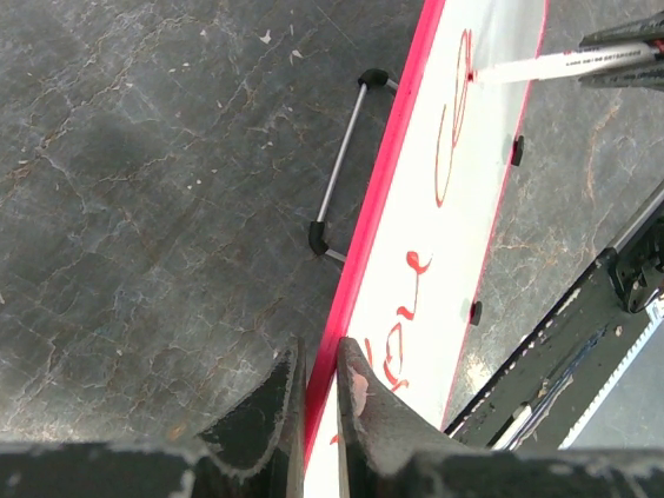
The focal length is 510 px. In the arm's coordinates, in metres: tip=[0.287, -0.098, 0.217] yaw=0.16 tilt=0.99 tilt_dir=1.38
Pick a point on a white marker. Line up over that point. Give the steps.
White marker: pixel (571, 64)
Where the gripper would land: (176, 319)
Error right in the picture ≈ 0.126 m
Error up in the picture ≈ 0.114 m
Picture right, in the arm's axes = (cos(yaw), sin(yaw)) = (cos(0.16), sin(0.16)) = (0.987, 0.159)
Picture up, in the arm's axes = (-sin(yaw), cos(yaw)) = (-0.159, 0.987)
Move = error right × picture right + error up × picture up = 0.126 × (0.987, 0.159) + 0.114 × (-0.159, 0.987) = (0.106, 0.133) m
New position = tip + move = (0.287, -0.098) + (0.106, 0.133) = (0.393, 0.035) m
Length of the move = √(0.106² + 0.133²) = 0.170 m
Already lined up (within 0.02 m)? 0.170 ≥ 0.02, so no
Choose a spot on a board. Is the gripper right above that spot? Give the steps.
Board: pixel (418, 250)
Where the gripper would land: (176, 319)
Error right in the picture ≈ 0.063 m
Error up in the picture ≈ 0.033 m
Picture right, in the arm's axes = (cos(yaw), sin(yaw)) = (cos(0.16), sin(0.16)) = (0.987, 0.159)
Picture up, in the arm's axes = (-sin(yaw), cos(yaw)) = (-0.159, 0.987)
Move = error right × picture right + error up × picture up = 0.063 × (0.987, 0.159) + 0.033 × (-0.159, 0.987) = (0.057, 0.043) m
New position = tip + move = (0.287, -0.098) + (0.057, 0.043) = (0.344, -0.055) m
Length of the move = √(0.057² + 0.043²) = 0.071 m
Lined up (within 0.02 m)? 0.071 ≥ 0.02, so no
